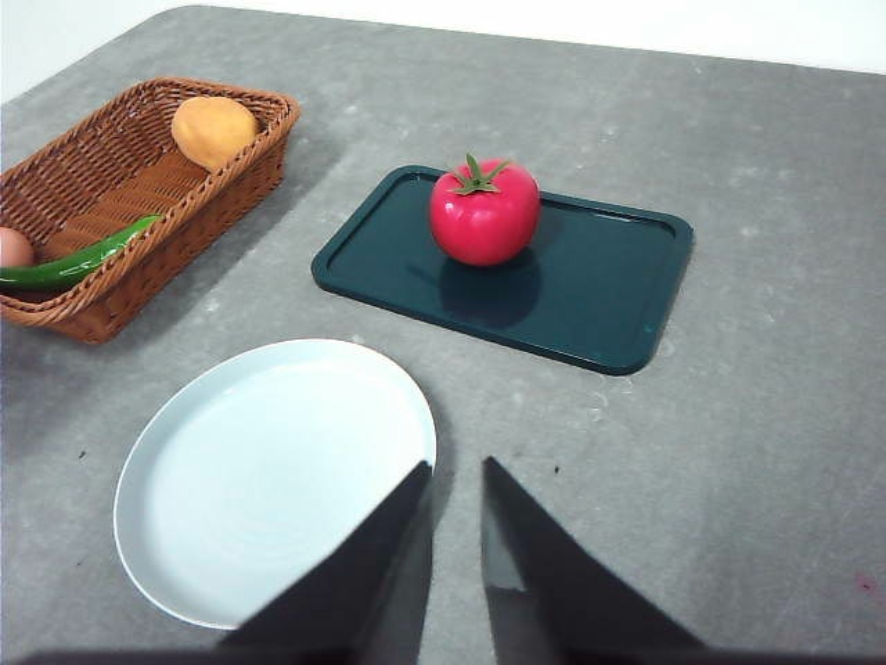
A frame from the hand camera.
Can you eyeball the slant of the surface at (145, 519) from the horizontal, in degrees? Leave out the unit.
35

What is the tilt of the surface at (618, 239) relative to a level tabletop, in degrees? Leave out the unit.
1

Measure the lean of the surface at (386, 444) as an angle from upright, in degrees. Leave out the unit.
84

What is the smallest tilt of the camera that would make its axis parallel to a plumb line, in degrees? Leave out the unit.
42

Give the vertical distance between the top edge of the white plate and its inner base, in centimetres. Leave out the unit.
1.4

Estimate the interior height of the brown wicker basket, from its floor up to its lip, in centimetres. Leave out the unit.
5.1

